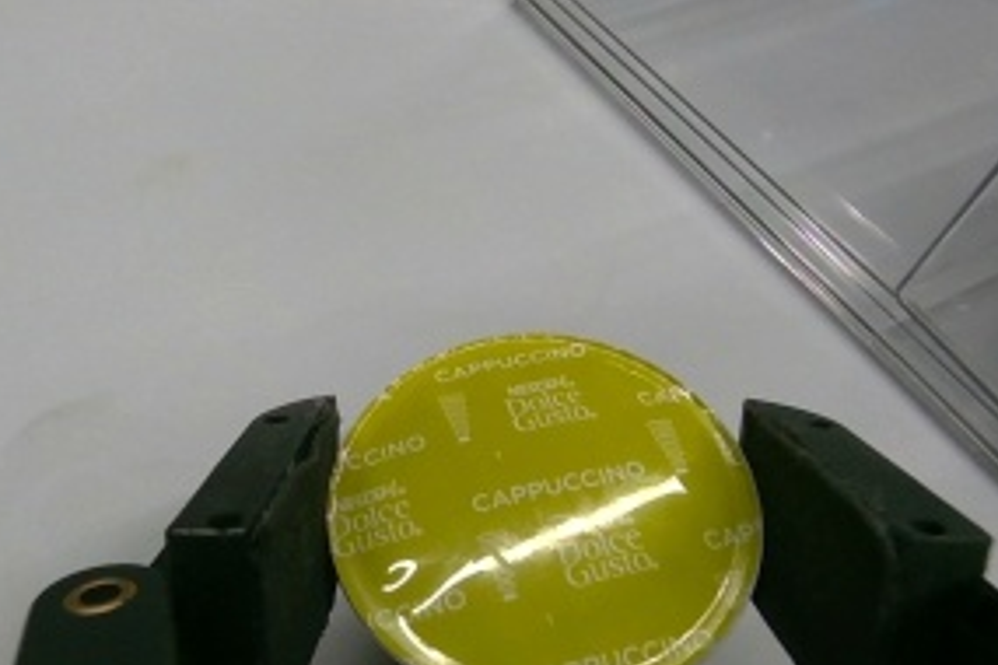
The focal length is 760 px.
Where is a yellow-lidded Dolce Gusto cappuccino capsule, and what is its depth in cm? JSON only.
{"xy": [548, 509], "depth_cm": 9.1}
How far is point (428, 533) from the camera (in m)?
0.090
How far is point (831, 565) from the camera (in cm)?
8.0
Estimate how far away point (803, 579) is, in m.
0.085
